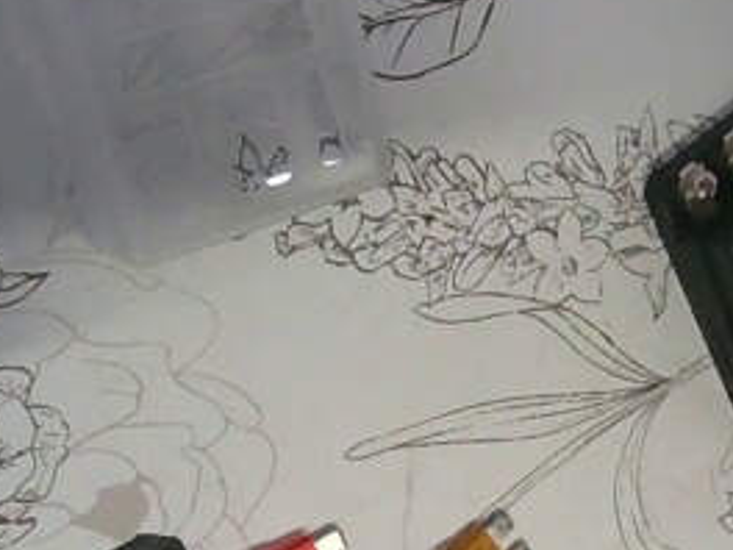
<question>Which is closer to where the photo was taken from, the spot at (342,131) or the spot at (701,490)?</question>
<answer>The spot at (342,131)</answer>
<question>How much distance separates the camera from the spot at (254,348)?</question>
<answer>Approximately 20.9 centimeters</answer>
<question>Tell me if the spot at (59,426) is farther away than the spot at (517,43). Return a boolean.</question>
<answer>False</answer>
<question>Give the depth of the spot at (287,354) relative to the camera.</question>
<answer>Approximately 21.1 centimeters</answer>
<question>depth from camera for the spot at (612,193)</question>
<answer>Approximately 24.1 centimeters</answer>
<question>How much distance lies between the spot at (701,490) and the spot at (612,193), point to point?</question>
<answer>Approximately 8.0 centimeters</answer>
